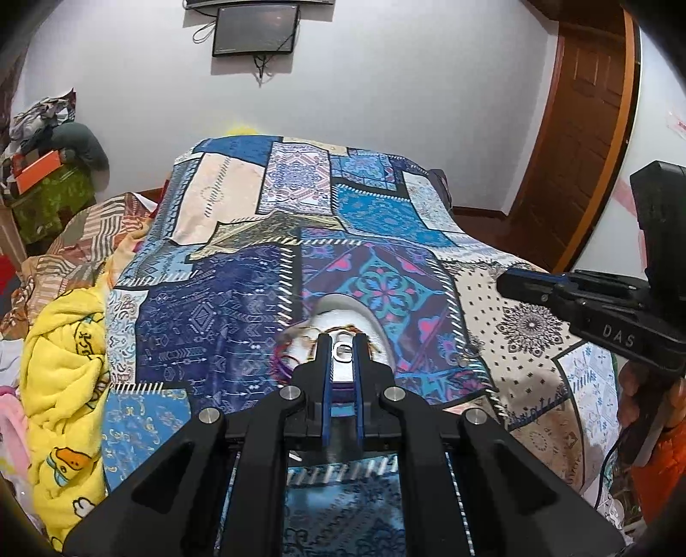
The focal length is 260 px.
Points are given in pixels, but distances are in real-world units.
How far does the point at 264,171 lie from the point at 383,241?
1.325 ft

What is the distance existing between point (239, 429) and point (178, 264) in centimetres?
32.1

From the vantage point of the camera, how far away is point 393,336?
0.268 metres

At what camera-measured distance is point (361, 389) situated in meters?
0.082

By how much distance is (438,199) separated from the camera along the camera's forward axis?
744 mm

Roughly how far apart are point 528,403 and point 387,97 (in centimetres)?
152.8

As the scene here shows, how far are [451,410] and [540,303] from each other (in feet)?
0.461

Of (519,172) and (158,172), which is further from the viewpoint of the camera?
(519,172)

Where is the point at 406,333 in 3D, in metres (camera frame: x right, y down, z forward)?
(0.067, 0.062, 0.273)

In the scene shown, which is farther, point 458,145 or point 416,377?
point 458,145

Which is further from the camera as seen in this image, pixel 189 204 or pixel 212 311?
pixel 189 204

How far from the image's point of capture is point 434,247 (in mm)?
485

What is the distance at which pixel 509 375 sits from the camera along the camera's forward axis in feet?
0.830

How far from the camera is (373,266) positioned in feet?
1.064

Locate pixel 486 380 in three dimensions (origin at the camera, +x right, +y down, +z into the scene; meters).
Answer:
(0.151, 0.111, 0.236)

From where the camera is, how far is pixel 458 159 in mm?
1597

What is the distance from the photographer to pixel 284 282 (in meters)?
0.285

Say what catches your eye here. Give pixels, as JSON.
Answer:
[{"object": "door", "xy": [583, 128]}]
